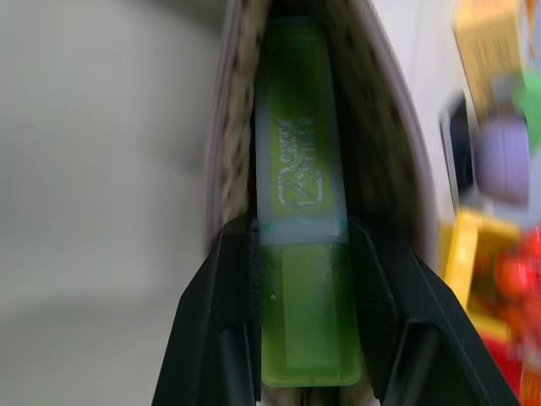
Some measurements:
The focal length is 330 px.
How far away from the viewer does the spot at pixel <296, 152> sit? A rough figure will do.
Approximately 0.10 m
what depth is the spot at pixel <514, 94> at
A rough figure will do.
Approximately 0.38 m
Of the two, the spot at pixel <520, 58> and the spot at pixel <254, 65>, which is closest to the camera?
The spot at pixel <254, 65>
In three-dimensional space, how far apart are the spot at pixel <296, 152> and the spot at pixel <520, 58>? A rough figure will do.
Approximately 0.43 m
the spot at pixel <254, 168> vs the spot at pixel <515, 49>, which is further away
The spot at pixel <515, 49>
